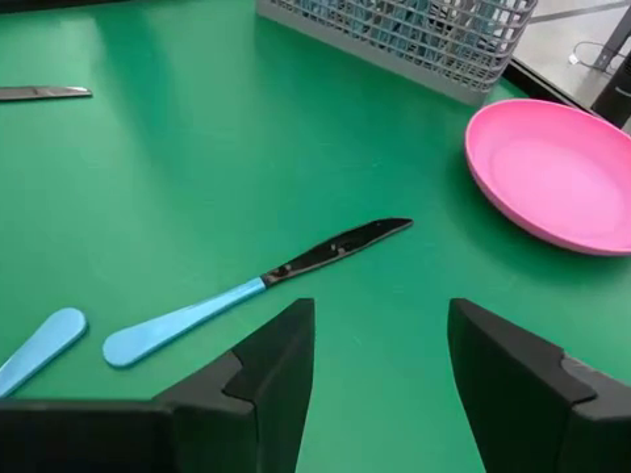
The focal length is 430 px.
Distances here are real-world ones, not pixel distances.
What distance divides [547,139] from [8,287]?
0.468 metres

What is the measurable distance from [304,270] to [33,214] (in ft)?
0.636

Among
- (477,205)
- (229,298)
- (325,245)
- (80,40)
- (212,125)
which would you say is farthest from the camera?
(80,40)

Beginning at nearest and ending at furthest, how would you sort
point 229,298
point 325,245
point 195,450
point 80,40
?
1. point 195,450
2. point 229,298
3. point 325,245
4. point 80,40

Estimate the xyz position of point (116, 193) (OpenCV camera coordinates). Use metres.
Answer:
(-0.149, -0.032, 0.327)

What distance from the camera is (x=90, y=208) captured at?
0.317 metres

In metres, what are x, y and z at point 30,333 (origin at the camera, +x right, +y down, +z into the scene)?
(-0.165, 0.056, 0.255)

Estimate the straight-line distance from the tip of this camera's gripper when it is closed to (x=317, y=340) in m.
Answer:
0.167

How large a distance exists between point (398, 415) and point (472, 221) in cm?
17.7

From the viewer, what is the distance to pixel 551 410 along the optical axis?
0.197 ft

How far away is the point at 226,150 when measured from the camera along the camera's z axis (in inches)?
14.58

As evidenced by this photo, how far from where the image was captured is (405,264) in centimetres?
31.1

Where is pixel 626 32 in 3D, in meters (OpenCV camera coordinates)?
(1.708, -1.125, 2.217)

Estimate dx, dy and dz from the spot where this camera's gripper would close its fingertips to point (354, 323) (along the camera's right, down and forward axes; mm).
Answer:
(8, 38, 169)

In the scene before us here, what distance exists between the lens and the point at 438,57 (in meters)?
0.443

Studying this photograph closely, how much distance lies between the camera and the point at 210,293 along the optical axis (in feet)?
0.923

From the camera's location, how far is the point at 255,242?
1.022 feet

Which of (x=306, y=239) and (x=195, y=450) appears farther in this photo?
(x=306, y=239)

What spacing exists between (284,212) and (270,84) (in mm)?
176

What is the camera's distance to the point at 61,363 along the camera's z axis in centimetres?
24.5

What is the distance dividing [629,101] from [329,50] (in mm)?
1537

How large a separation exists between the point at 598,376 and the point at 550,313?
267mm

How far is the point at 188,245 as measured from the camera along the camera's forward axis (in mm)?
304

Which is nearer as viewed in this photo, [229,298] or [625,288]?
[229,298]

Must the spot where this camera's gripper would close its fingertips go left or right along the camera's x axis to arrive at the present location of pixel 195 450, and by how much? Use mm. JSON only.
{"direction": "left", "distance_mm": 29}

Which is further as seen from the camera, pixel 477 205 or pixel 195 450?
pixel 477 205

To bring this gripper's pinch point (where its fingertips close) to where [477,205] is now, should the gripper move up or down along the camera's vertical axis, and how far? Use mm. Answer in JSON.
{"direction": "up", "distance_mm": 46}
